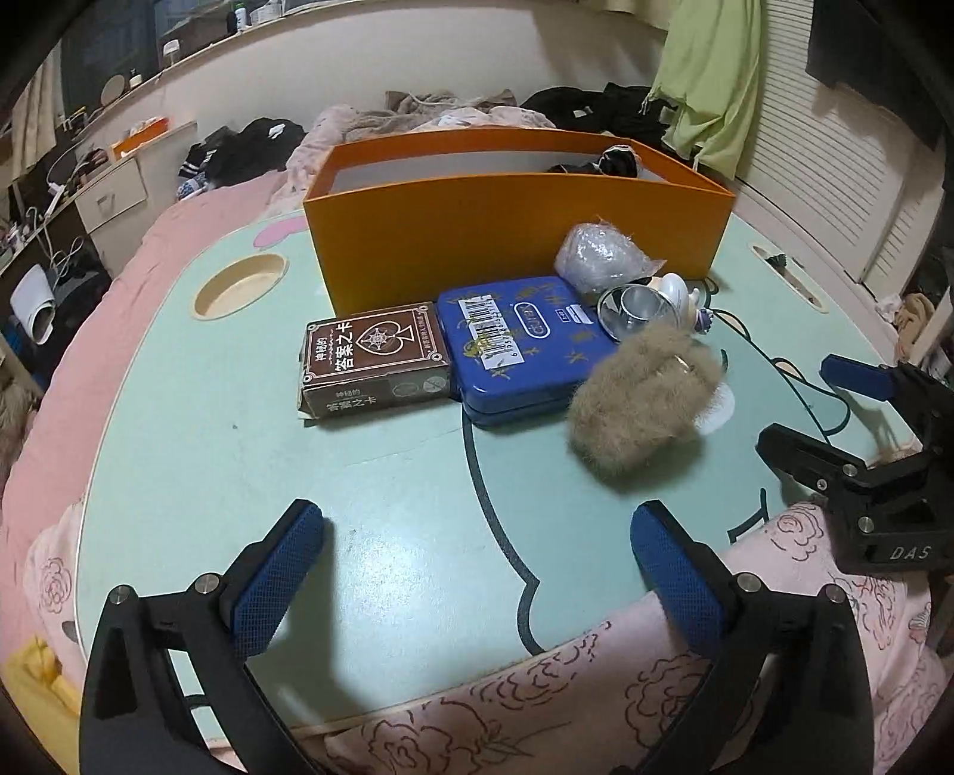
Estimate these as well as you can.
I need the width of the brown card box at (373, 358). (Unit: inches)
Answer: About 2.2 in.
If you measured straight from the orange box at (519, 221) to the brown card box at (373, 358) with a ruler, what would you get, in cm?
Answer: Close to 8.9 cm.
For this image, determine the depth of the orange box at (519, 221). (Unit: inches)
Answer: Around 5.9 in.
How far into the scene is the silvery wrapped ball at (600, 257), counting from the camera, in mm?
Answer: That's 134 mm.
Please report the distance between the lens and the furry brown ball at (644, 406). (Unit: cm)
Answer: Maybe 10.0 cm.
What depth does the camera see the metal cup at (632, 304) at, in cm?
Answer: It's roughly 13.2 cm from the lens.
